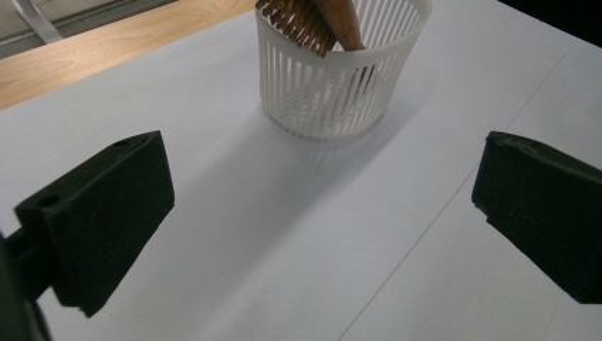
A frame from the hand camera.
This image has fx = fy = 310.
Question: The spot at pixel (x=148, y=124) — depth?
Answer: Roughly 255 millimeters

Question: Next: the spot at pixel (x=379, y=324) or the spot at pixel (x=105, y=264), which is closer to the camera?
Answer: The spot at pixel (x=105, y=264)

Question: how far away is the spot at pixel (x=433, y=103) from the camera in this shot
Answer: Roughly 309 millimeters

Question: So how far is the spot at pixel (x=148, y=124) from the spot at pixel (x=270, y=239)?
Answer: Roughly 143 millimeters

